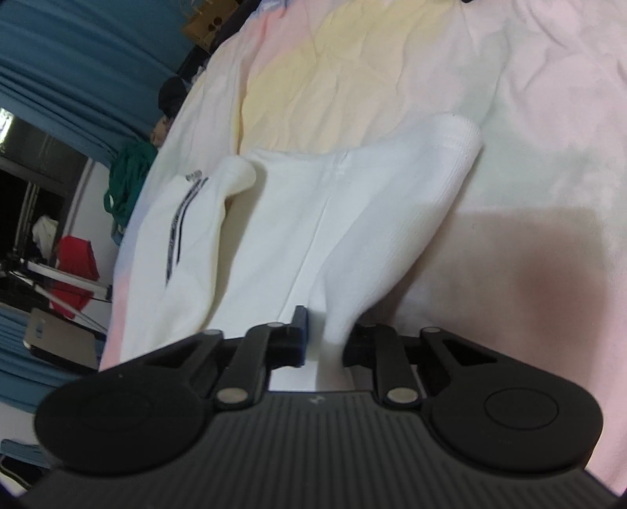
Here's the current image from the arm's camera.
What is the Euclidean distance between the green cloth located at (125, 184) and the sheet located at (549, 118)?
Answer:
142.1 cm
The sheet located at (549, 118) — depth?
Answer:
11.7 cm
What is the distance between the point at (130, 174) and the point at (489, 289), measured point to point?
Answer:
140.4 cm
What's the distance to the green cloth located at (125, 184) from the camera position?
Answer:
109.7 cm
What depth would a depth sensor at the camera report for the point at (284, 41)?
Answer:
35.3 cm
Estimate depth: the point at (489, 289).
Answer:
12.3 cm
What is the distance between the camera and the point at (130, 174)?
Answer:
110.3 cm
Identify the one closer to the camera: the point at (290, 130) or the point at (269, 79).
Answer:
the point at (290, 130)
